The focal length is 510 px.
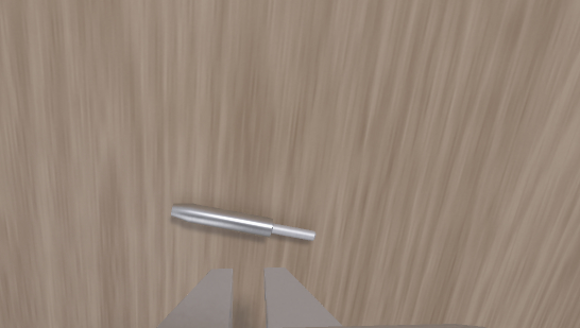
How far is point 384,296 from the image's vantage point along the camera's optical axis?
0.22m

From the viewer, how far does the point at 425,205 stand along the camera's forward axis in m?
0.20

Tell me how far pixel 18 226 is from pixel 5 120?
0.04m

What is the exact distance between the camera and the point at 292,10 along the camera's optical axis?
171 mm

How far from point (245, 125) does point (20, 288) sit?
123 mm

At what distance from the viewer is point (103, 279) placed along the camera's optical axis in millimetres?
210

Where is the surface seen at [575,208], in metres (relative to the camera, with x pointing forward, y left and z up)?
(0.207, -0.112, -0.018)

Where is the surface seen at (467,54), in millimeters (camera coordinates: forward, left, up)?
(180, -61, 38)

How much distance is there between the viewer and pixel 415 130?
0.19 meters

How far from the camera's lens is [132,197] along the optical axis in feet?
0.64

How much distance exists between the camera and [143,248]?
0.20 m

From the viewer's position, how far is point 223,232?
0.669 ft
